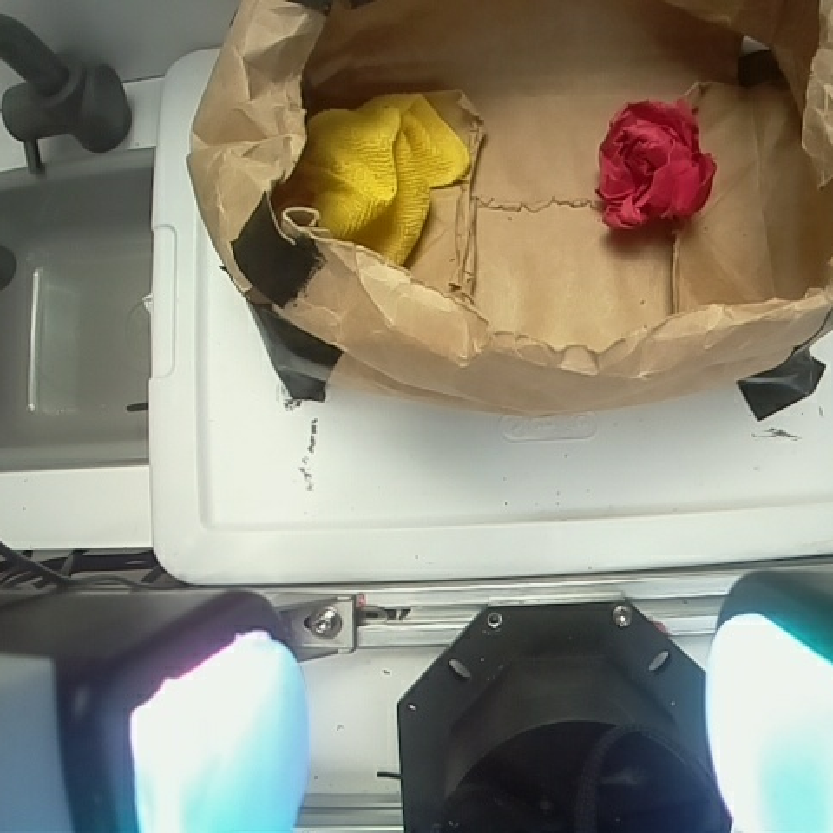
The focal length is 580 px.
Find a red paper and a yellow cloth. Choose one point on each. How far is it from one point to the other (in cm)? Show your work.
Red paper: pixel (655, 167), depth: about 25.7 cm
Yellow cloth: pixel (379, 170), depth: about 25.5 cm
Gap across the image: about 12.5 cm
Depth gap = 25.7 - 25.5 = 0.2 cm
Straight-line distance = sqrt(gap across the image^2 + depth gap^2) = sqrt(12.5^2 + 0.2^2) = 12.5 cm
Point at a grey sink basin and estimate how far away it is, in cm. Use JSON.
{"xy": [44, 332], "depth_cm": 32.5}
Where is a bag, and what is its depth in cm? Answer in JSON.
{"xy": [530, 346], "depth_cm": 16.4}
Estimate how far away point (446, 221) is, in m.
0.296
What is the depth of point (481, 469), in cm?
28.9
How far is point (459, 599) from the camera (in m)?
0.284
